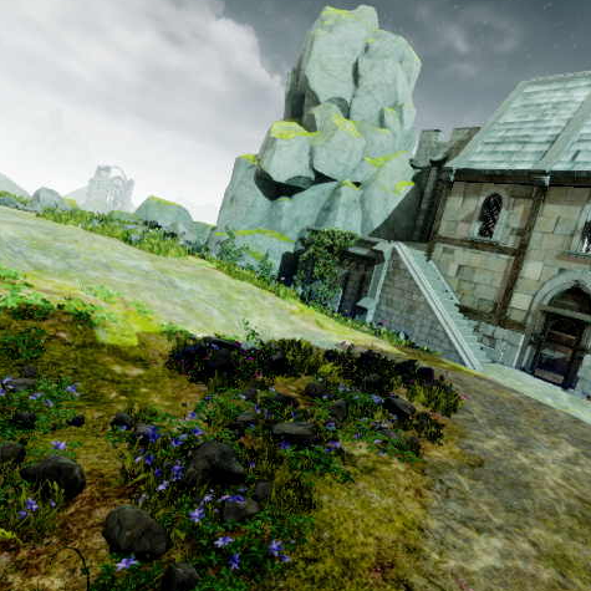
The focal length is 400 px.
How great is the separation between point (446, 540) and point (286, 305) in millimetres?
10897

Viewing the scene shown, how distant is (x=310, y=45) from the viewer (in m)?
26.5

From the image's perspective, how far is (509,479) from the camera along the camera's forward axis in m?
5.74

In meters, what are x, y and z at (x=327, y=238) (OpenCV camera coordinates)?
(1.64, -2.80, 19.49)

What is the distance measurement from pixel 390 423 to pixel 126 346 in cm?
467

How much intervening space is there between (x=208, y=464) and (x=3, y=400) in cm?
251

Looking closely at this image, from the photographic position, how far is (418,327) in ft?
49.9

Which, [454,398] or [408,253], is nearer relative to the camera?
[454,398]

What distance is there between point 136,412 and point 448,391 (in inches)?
277

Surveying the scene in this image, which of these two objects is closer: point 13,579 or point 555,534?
point 13,579

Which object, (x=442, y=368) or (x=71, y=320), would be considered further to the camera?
(x=442, y=368)

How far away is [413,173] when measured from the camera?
2488 cm

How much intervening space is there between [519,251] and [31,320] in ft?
51.5

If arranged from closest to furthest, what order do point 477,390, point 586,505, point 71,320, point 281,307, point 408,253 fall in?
point 586,505 → point 71,320 → point 477,390 → point 281,307 → point 408,253

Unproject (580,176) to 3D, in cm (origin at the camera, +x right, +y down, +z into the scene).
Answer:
(1017, -425, 1372)

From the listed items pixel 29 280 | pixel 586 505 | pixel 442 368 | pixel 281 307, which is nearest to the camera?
pixel 586 505

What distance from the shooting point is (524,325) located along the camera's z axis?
14.6 metres

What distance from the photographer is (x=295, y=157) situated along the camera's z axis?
72.5 feet

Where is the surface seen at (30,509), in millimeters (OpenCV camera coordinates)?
(-1895, 1539, 2945)

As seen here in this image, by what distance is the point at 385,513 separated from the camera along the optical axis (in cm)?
424

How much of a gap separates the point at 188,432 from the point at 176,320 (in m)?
5.15

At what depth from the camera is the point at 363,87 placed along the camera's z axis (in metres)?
24.9

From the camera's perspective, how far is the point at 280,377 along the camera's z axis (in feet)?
25.7
